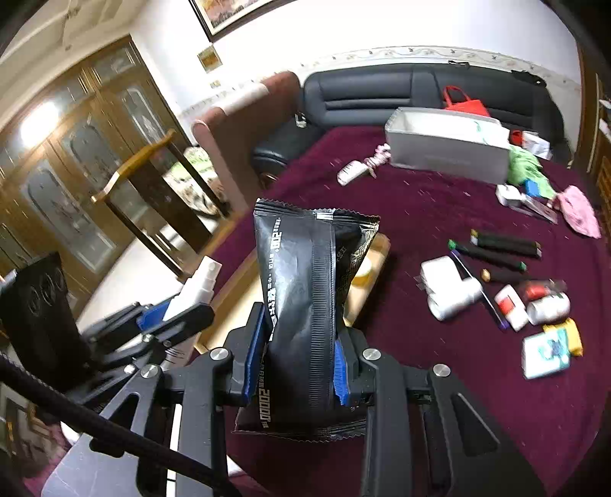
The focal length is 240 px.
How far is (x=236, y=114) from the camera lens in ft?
3.987

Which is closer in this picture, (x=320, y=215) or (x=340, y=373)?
(x=340, y=373)

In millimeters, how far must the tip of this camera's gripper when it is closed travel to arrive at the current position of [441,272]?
251

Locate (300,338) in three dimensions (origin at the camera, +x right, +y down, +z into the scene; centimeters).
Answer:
(0.3, 3.5, 9.0)

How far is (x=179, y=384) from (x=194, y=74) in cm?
287.1

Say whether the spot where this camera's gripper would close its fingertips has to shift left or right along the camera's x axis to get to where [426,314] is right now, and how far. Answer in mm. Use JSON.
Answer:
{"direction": "right", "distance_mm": 177}

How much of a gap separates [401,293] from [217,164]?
53.39 inches

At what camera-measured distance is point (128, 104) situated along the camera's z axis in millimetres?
1936

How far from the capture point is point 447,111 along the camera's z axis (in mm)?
421

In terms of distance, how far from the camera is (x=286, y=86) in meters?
1.421

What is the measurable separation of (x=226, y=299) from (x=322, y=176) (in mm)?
358

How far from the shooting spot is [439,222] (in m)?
0.354

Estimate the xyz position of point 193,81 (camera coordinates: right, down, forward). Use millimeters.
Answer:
(-1123, -1897, 1937)

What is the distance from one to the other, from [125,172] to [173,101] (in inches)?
100.64

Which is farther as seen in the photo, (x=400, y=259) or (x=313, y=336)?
(x=400, y=259)

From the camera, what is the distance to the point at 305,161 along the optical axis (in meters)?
0.617

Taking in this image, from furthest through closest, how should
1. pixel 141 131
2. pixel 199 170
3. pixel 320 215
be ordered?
pixel 141 131
pixel 199 170
pixel 320 215

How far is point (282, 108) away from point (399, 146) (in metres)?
1.337

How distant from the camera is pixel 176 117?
252.2 cm

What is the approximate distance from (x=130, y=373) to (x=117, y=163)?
10.372 ft

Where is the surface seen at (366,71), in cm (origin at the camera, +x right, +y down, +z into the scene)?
(45.2, -111.9, 109.9)

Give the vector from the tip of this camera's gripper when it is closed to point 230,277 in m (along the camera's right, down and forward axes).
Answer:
(-0.121, 0.012, 0.306)

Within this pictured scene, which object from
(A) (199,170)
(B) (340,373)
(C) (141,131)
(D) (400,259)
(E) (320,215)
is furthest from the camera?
(C) (141,131)

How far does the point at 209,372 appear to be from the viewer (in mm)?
65

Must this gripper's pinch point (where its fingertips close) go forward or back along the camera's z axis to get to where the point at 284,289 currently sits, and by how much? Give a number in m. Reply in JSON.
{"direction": "back", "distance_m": 0.034}

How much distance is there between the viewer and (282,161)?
1.302m
